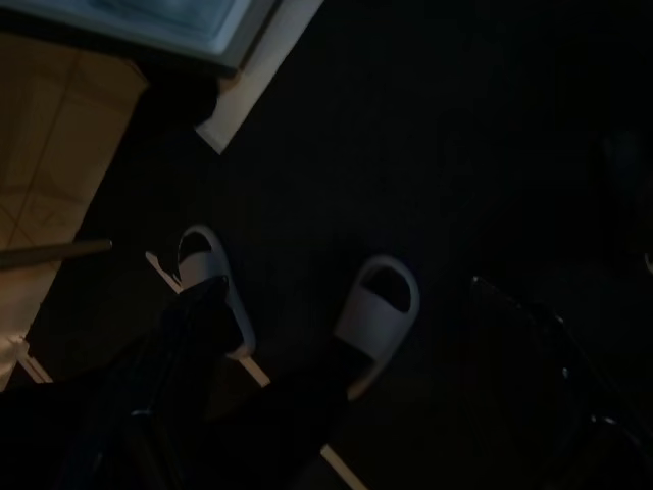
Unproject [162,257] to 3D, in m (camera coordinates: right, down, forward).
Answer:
(-0.324, 0.027, 0.793)

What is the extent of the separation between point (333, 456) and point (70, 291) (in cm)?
67.5

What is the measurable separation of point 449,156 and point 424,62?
13.0cm

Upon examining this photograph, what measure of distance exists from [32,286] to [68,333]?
0.148 meters

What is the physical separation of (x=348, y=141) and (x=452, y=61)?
17.5 cm

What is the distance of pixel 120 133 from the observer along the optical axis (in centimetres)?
77.6

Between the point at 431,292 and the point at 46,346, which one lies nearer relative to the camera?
the point at 431,292

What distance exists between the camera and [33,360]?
102.6 centimetres

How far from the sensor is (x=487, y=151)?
0.548 meters

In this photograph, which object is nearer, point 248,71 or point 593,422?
point 593,422

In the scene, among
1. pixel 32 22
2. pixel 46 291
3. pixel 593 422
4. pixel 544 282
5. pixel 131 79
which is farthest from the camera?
pixel 46 291

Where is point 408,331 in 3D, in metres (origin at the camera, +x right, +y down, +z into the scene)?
(0.115, 0.132, 0.624)

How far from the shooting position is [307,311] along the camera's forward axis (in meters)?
0.688

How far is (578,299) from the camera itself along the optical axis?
0.544 meters

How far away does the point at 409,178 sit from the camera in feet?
1.941

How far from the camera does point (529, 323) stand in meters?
0.084

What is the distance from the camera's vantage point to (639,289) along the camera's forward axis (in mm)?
516

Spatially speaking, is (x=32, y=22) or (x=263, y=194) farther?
(x=263, y=194)

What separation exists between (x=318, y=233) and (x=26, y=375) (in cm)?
92.0

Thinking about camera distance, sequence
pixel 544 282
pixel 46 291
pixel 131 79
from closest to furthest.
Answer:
pixel 544 282
pixel 131 79
pixel 46 291

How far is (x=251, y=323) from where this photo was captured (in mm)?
739

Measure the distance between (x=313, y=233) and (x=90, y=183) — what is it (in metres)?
0.506

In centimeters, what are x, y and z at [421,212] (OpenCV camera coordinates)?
(12.8, -4.4, 59.4)
